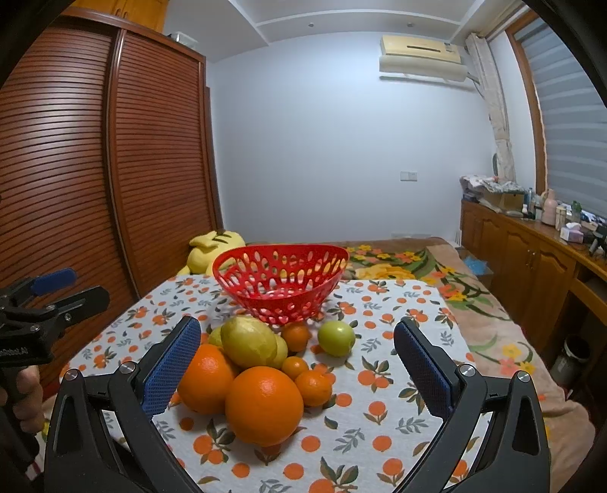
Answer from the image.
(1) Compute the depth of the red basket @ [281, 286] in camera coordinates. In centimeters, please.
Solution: 51.4 centimeters
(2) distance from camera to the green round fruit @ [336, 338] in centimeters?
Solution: 29.9 centimeters
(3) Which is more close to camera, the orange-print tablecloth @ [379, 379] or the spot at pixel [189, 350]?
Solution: The spot at pixel [189, 350]
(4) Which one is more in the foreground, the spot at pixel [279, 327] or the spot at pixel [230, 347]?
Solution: The spot at pixel [230, 347]
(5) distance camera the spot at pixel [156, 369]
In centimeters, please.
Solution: 6.6 centimeters
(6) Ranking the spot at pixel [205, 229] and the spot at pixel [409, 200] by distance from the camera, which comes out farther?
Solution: The spot at pixel [409, 200]
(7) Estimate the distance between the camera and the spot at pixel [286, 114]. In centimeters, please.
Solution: 198.9 centimeters
